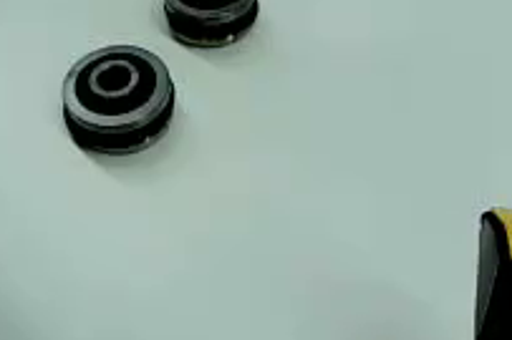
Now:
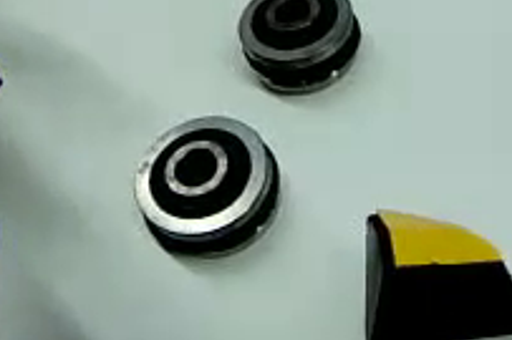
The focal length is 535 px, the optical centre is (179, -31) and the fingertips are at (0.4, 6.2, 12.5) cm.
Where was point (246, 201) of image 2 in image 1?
[146, 110]
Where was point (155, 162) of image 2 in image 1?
[82, 69]
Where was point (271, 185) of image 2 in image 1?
[167, 104]
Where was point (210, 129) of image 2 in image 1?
[130, 54]
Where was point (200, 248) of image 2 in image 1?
[103, 141]
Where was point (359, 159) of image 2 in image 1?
[248, 104]
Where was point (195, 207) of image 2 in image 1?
[107, 108]
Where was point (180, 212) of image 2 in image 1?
[94, 109]
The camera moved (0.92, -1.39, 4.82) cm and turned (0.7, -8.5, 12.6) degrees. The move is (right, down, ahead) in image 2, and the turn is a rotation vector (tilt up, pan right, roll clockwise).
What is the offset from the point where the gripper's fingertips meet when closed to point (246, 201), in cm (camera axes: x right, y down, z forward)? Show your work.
In image 1: (146, 110)
Lens distortion: too large to triangulate
Depth: about 13.6 cm
Right of the camera: about 1.8 cm
Down from the camera: about 6.4 cm
From the fingertips = (right, down, depth) - fingertips = (1.8, 6.4, 13.6) - (0.4, 6.2, 12.5) = (1.4, 0.2, 1.1) cm
Between the fingers? maybe
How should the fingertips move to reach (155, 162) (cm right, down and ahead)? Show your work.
In image 1: (82, 69)
Lens distortion: too large to triangulate
Depth: about 15.6 cm
Right of the camera: about -0.7 cm
Down from the camera: about 5.9 cm
From the fingertips = (right, down, depth) - fingertips = (-0.7, 5.9, 15.6) - (0.4, 6.2, 12.5) = (-1.1, -0.3, 3.1) cm
Between the fingers? no
